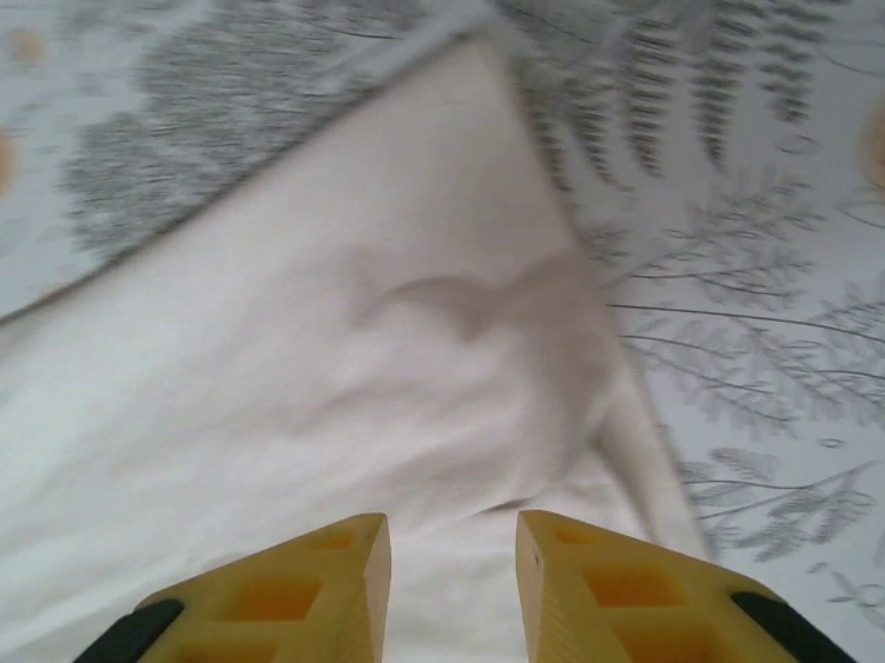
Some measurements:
the cream cloth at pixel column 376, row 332 sideways distance from gripper: left by 0.024 m
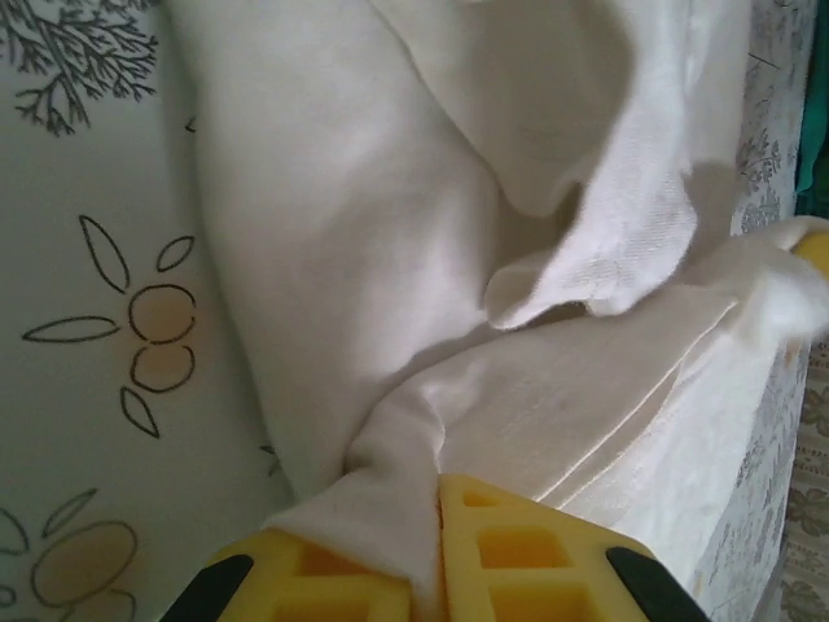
the cloth at pixel column 386, row 227 sideways distance from gripper: left by 0.008 m
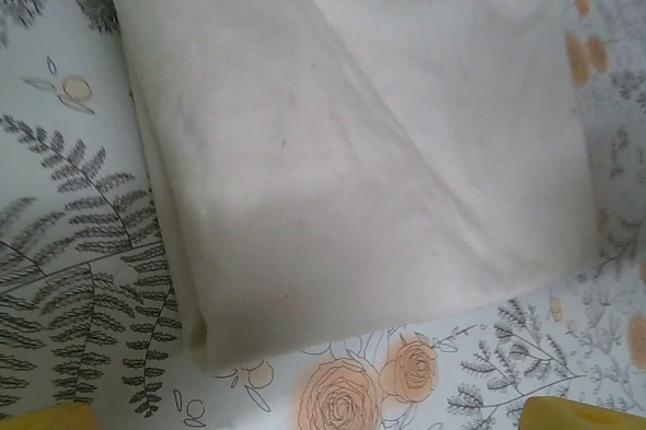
the cream cloth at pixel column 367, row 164 sideways distance from gripper: right by 0.021 m
